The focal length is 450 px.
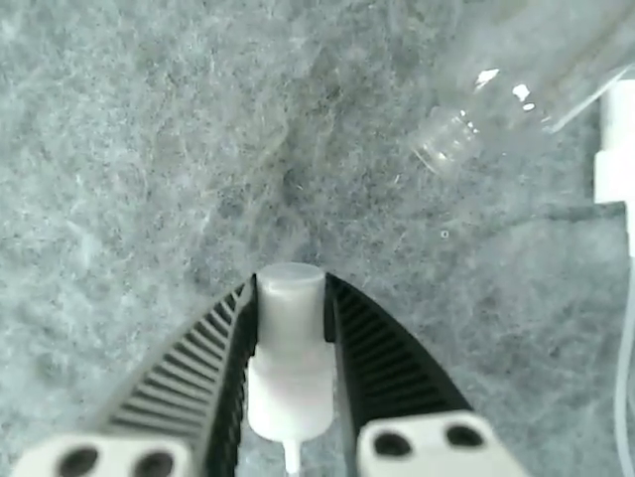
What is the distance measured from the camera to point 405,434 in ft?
0.244

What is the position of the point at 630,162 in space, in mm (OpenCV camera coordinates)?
(92, -24, 131)

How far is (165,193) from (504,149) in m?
0.114

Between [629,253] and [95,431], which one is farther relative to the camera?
[629,253]

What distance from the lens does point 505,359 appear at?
15.0 centimetres

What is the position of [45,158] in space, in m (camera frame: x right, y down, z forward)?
(-0.095, -0.030, 0.157)

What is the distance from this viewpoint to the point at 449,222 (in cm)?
14.8

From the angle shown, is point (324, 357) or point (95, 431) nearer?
point (95, 431)

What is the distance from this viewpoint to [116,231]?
15.7 centimetres

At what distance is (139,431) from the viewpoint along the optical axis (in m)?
0.078

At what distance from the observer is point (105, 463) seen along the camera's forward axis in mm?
68

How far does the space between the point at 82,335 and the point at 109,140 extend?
70 mm

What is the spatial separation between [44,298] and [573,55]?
0.196 meters

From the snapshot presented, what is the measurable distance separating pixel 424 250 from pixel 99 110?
4.72 inches

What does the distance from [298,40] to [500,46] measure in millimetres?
64

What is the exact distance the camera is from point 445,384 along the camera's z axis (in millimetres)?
89

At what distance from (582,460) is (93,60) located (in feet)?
0.701

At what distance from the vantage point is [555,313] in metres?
0.147

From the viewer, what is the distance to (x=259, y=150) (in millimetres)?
150

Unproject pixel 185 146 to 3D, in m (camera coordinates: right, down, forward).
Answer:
(-0.045, -0.033, 0.152)

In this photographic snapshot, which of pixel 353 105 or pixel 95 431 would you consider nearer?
pixel 95 431
